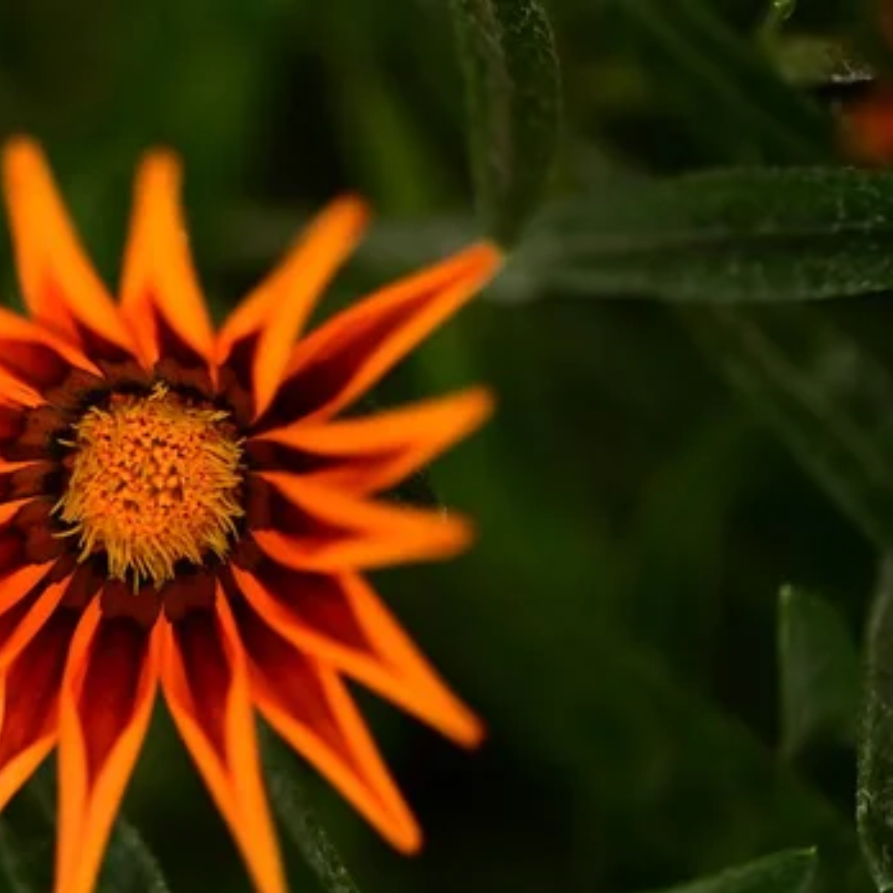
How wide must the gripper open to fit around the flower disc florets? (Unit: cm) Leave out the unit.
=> 1.8
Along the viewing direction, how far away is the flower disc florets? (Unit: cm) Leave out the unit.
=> 31.2
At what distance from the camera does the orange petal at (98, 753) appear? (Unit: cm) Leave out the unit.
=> 28.9
